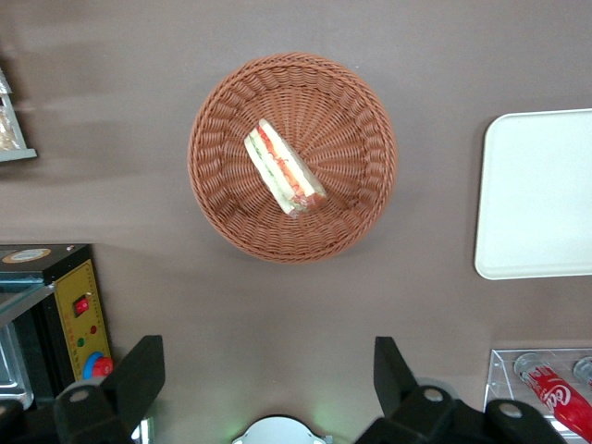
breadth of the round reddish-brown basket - 28.9 centimetres
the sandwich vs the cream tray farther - The cream tray
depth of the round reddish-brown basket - 52.9 centimetres
